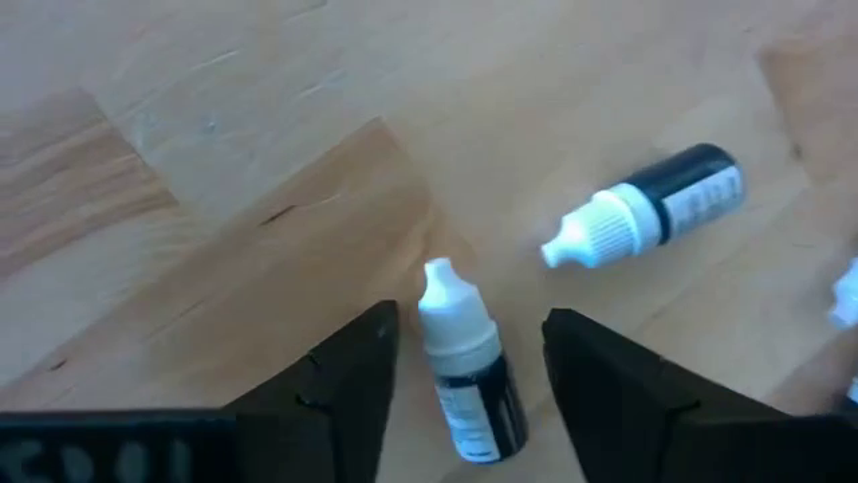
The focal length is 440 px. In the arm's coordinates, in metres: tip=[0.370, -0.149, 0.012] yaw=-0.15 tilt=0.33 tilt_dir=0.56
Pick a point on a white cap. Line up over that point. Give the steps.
White cap: at (467, 365)
Spot straight below the gripper: (472, 321)
Error right in the picture ≈ -0.005 m
Error up in the picture ≈ -0.007 m
Picture right, in the arm's axes = (cos(yaw), sin(yaw)) = (cos(-0.15), sin(-0.15)) = (0.989, -0.149)
Picture up, in the arm's axes = (-sin(yaw), cos(yaw)) = (0.149, 0.989)
Move = error right · picture right + error up · picture up = -0.005 · (0.989, -0.149) + (-0.007) · (0.149, 0.989) = (-0.006, -0.006) m
Target = tip + move = (0.370, -0.149) + (-0.006, -0.006) = (0.364, -0.155) m
Length of the move = √((-0.006)² + (-0.006)²) = 0.008 m
Lined up before the move (within 0.02 m)? 0.008 < 0.02, so yes
